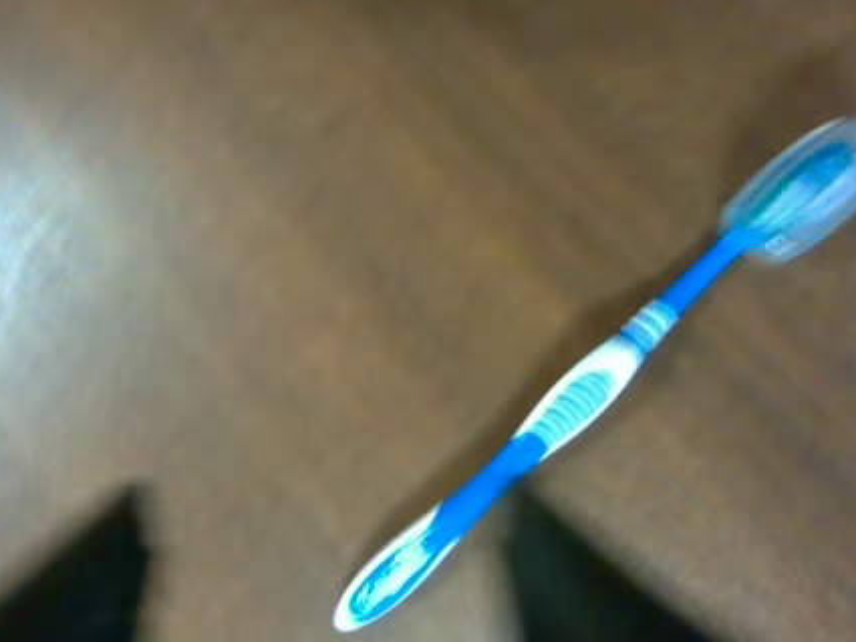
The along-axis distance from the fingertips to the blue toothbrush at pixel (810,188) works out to 7.6 cm.
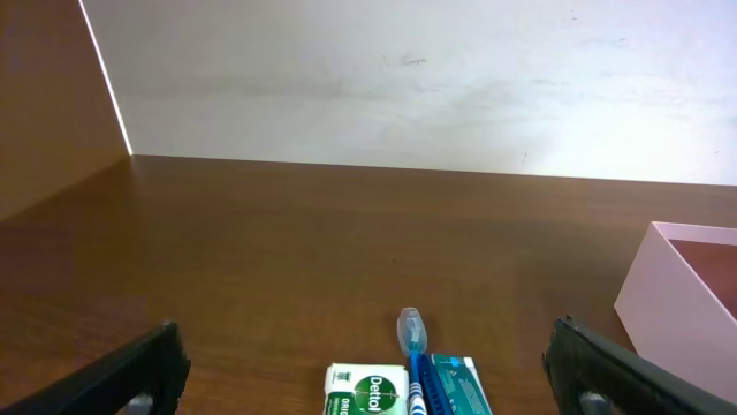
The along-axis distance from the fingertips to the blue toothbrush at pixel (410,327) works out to 15.3 cm.
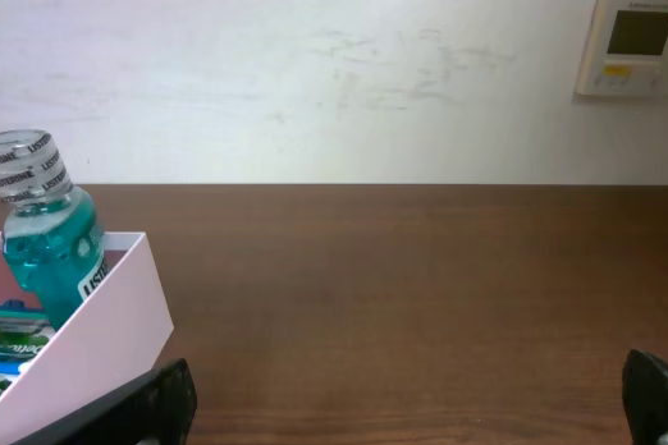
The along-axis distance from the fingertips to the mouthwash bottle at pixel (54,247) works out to 12.8 cm.
